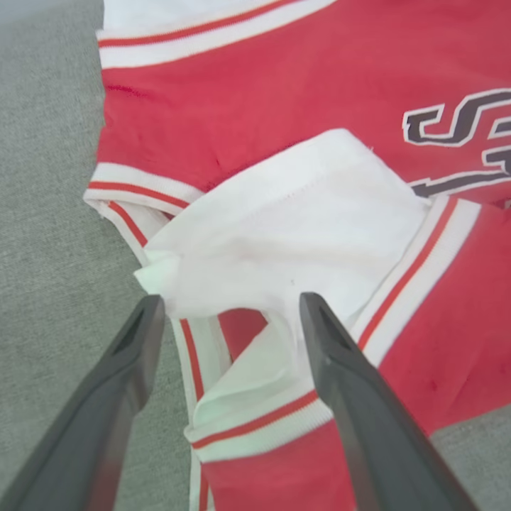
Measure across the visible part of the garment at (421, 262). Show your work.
True span ≈ 14.3 cm
Opposite edges: (353, 137), (500, 406)
Apparent span = √((500 − 353)² + (406 − 137)²) = 307 px
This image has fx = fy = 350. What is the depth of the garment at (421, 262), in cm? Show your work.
Depth = focal length × true span ÷ apparent span = 350 × 14.3 ÷ 307 = 16.3 cm
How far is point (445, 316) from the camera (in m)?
0.154
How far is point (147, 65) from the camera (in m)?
0.205
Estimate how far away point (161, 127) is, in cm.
19.1
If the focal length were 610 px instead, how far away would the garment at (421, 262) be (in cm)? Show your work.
Depth = focal length × true span ÷ apparent span = 610 × 14.3 ÷ 307 = 28.4 cm
